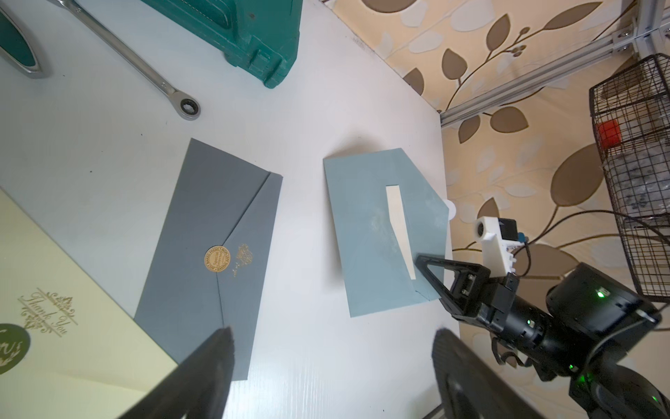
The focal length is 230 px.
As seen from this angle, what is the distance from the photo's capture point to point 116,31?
22.0 centimetres

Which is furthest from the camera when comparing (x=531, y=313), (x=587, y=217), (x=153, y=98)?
(x=587, y=217)

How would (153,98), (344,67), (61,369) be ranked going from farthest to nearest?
(344,67) → (153,98) → (61,369)

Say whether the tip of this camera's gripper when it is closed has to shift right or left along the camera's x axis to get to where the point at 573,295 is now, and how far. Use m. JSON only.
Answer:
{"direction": "right", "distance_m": 0.247}

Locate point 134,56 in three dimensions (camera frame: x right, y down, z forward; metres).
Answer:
(-0.190, -0.136, 0.222)

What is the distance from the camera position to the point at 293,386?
0.280m

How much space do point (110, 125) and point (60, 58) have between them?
0.057 m

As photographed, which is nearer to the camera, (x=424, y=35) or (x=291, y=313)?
(x=291, y=313)

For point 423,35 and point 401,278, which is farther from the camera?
point 423,35

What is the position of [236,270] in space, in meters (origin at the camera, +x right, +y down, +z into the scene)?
(-0.107, 0.064, 0.257)

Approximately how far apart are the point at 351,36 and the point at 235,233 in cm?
43.7

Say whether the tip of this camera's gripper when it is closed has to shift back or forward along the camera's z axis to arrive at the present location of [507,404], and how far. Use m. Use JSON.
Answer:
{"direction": "back", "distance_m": 0.036}

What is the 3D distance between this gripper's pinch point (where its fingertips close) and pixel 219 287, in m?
0.192

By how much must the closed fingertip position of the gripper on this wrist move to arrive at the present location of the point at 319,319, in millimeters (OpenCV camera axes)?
(-20, 90, 223)

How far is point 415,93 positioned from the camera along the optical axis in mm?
635

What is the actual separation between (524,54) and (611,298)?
58.4 centimetres

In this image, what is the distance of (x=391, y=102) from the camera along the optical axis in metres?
0.543

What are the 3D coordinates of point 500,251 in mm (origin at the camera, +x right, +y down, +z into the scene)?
(220, 53, 309)

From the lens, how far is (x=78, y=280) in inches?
7.15

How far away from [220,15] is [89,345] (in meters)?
0.315

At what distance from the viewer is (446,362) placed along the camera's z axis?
0.084 meters

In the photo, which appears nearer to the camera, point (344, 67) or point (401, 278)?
point (401, 278)

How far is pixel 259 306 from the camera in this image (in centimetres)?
26.7

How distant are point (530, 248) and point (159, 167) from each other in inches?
29.66

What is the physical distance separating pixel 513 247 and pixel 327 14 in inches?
19.01

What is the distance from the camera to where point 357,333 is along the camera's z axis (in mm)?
360

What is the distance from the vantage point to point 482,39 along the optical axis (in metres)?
0.527
